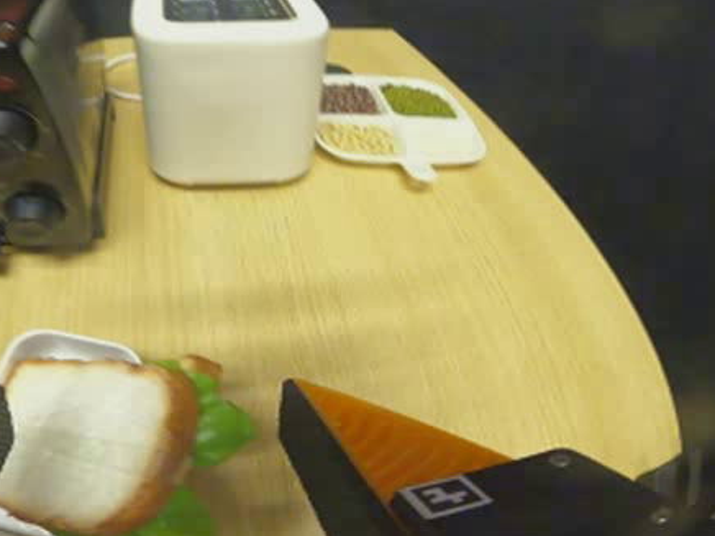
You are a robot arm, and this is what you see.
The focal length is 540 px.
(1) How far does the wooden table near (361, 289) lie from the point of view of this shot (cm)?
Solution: 33.9 centimetres
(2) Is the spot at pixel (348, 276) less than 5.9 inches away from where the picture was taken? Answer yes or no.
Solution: No
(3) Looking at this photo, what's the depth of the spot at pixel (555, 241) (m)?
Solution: 0.402 metres
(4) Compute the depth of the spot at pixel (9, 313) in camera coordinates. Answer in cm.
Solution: 27.5 centimetres
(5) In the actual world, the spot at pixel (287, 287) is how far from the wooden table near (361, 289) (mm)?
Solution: 47 millimetres
